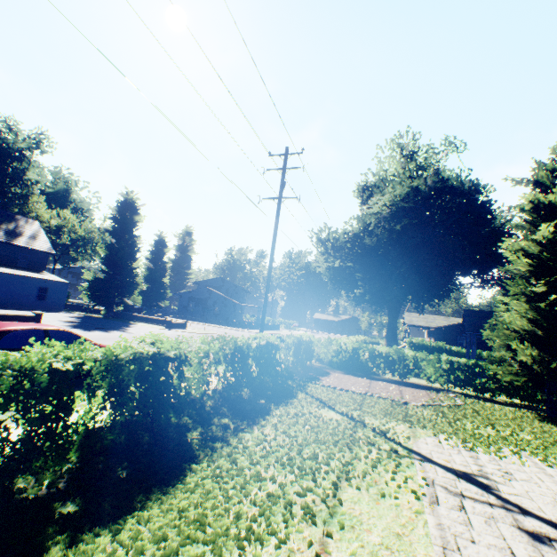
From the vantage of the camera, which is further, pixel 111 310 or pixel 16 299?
pixel 111 310

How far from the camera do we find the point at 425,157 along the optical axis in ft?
88.0

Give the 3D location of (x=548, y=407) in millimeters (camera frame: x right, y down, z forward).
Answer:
(11809, 5650, 12376)

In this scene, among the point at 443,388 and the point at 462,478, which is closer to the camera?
the point at 462,478

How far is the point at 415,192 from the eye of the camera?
27.5m

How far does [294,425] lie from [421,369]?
11.7 metres

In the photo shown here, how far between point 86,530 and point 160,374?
267 cm

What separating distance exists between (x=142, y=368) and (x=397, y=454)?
5805 mm

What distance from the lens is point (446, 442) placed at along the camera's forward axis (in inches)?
295

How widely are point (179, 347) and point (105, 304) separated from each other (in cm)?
3225

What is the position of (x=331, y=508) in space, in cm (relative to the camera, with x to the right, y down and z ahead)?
(79, 341, 418)

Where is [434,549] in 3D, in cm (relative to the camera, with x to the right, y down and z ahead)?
(201, 349, 364)

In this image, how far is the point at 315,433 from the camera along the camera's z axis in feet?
21.9

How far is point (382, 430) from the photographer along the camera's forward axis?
7553 mm

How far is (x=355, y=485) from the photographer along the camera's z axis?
479cm

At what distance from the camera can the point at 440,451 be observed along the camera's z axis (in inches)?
269

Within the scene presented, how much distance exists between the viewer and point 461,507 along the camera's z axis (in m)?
4.64

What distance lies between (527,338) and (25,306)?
41.8 meters

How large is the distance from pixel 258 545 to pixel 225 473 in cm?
152

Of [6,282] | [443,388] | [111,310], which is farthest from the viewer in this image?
[111,310]

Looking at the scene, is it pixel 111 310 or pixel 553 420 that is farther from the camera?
pixel 111 310

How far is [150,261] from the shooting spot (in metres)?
53.7

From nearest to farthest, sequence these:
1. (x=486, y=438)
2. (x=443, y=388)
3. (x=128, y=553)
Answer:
(x=128, y=553) → (x=486, y=438) → (x=443, y=388)
